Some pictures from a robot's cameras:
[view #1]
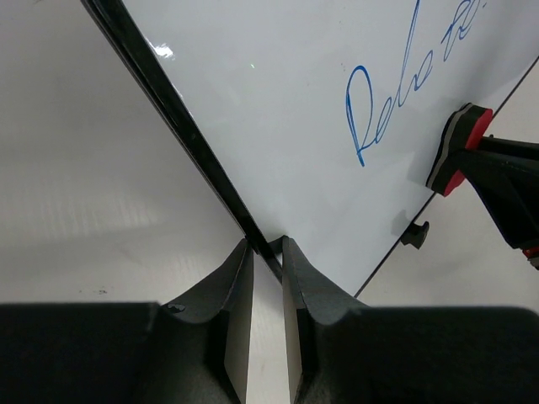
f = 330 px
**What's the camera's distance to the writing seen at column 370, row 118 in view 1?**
Looks like 16.5 cm.

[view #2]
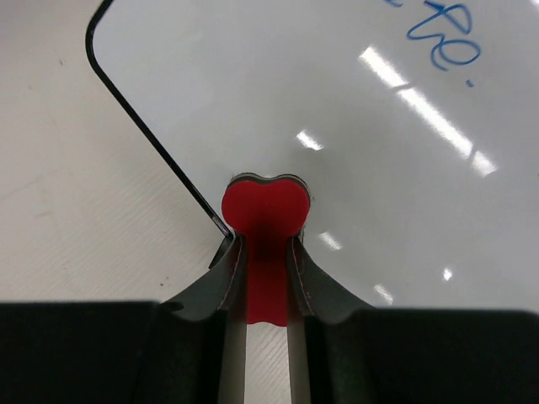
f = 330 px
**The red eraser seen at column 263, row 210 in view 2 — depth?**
It's about 14.8 cm away.

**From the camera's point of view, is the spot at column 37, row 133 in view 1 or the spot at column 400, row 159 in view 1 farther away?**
The spot at column 400, row 159 in view 1 is deeper.

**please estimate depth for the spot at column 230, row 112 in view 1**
10.4 cm from the camera.

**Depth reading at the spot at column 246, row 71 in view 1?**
Looks like 10.2 cm.

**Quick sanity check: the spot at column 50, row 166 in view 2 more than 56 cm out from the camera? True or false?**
false

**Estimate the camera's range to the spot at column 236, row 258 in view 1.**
The depth is 11.5 cm.

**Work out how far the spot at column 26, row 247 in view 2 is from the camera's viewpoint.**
That's 26.2 cm.

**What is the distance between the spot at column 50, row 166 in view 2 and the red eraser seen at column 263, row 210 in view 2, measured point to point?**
About 22.7 cm, straight-line.

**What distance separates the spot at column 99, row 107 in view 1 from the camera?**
About 20.3 cm.

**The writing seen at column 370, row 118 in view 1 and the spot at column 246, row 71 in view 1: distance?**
Best guess: 8.5 cm.

